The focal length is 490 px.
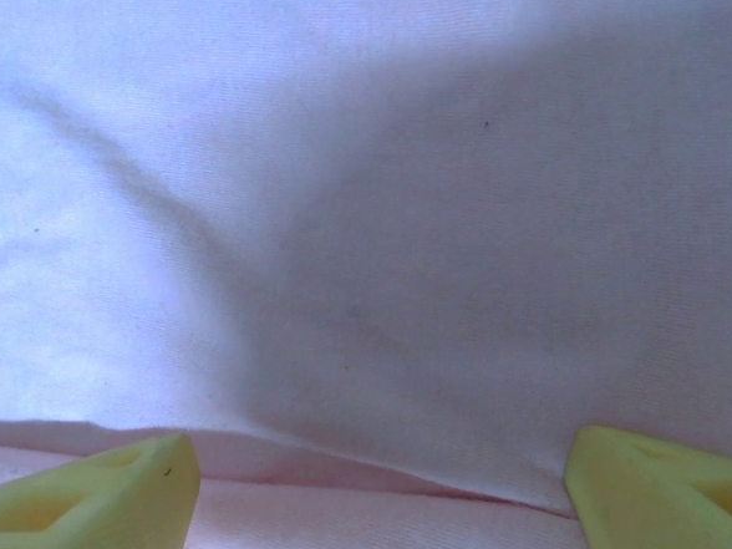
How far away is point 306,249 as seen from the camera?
104mm

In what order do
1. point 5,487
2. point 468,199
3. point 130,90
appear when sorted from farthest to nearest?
point 130,90, point 468,199, point 5,487

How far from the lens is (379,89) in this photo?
9.6cm

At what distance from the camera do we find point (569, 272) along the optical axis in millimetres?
88

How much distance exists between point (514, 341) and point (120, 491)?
0.229ft

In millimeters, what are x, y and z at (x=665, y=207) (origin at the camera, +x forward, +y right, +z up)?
(82, 52, 12)

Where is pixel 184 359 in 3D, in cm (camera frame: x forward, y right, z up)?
(11.7, -4.3, -2.0)

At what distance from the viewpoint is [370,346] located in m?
0.102

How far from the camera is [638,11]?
3.17 inches

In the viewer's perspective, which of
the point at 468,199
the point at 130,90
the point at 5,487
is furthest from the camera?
the point at 130,90

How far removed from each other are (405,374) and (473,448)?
0.066ft

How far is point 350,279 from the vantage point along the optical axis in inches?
4.01

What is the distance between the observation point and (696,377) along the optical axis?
0.083m

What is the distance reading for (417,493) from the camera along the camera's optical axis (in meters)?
0.102

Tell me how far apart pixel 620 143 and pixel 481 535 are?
3.17 inches

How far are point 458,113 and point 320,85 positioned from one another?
30mm

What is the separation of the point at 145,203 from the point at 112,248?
1.5 cm

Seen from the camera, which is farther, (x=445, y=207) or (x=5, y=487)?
(x=445, y=207)

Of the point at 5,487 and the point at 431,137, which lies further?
the point at 431,137

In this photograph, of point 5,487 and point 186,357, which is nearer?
point 5,487

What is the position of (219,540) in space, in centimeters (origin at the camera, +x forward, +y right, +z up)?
(11.0, -3.3, -6.0)

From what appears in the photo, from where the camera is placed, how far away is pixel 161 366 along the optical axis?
11.9 centimetres

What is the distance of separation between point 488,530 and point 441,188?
2.73 inches
